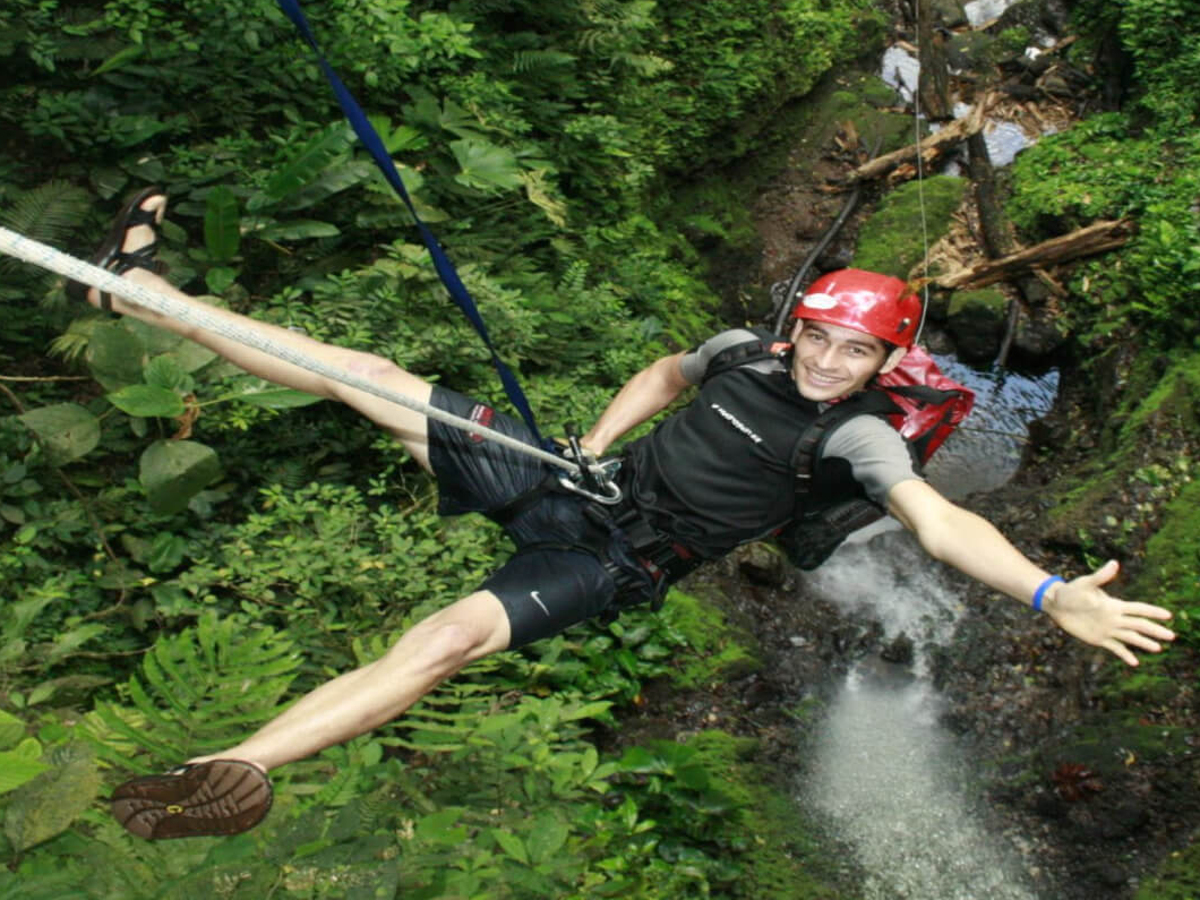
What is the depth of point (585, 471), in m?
3.684
